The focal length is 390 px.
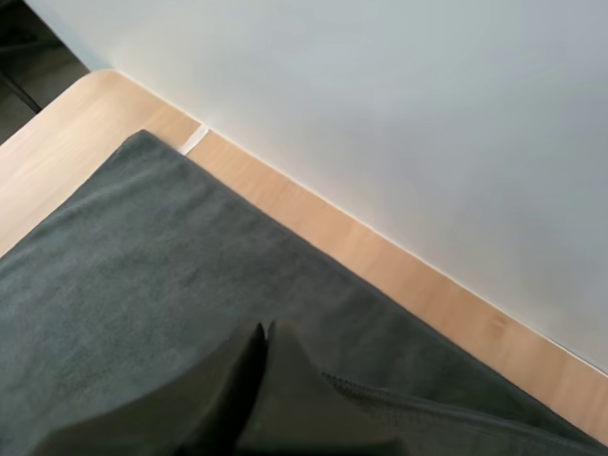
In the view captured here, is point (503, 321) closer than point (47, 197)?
Yes

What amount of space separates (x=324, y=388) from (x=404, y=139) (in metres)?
0.15

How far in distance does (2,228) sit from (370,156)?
39.0 centimetres

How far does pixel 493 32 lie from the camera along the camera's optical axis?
0.368 ft

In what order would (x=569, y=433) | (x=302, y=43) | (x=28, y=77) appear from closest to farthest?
(x=302, y=43) → (x=569, y=433) → (x=28, y=77)

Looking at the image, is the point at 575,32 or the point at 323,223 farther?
the point at 323,223

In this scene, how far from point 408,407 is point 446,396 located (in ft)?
0.09

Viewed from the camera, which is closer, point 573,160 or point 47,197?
point 573,160

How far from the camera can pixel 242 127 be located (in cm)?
36.3

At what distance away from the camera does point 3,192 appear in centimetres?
42.6

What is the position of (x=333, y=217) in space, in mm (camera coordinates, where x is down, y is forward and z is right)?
(-9, 336, 25)

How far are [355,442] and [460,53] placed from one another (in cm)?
12.3

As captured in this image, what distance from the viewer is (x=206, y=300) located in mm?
320

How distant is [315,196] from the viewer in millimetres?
348

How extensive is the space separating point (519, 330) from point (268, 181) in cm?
23.9

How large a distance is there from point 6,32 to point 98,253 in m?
1.97

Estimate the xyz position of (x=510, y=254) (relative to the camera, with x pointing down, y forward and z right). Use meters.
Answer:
(0.015, 0.212, 0.114)

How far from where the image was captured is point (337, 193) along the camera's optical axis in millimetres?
331

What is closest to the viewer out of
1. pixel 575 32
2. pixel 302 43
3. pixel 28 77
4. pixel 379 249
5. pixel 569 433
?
pixel 575 32

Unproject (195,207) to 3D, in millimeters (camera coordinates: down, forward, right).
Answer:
(-19, 362, -100)

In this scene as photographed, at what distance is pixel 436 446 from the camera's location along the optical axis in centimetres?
25.0

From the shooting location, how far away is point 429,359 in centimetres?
27.2

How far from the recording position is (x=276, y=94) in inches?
10.12
